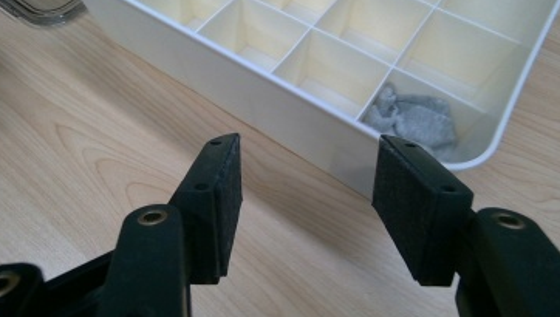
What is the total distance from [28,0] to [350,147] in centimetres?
31.6

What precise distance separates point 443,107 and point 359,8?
0.349 feet

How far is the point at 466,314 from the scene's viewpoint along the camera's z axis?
0.07m

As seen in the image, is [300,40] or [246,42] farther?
[246,42]

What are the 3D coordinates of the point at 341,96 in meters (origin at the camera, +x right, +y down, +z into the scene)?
(0.045, -0.046, 0.246)

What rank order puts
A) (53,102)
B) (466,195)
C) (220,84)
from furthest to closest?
(53,102), (220,84), (466,195)

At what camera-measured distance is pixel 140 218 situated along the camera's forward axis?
0.225ft

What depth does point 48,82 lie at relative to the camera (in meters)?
0.26

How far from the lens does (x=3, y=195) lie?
21.7 centimetres

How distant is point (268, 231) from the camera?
0.672 feet

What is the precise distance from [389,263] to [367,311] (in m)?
0.03

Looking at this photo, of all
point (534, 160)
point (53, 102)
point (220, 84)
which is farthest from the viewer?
point (53, 102)

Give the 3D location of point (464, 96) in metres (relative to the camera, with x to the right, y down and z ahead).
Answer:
(0.136, -0.046, 0.244)

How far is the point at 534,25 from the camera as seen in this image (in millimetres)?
196

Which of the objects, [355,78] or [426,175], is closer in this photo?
[426,175]

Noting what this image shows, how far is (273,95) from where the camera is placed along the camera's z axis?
170 mm

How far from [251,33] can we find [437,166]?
208mm

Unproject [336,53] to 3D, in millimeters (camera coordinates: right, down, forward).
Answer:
(37, -69, 217)

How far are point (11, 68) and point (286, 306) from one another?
274 mm

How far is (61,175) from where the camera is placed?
0.22m

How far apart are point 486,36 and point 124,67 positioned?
0.26 metres

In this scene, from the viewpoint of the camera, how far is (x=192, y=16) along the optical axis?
280mm

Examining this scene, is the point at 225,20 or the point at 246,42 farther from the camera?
the point at 246,42
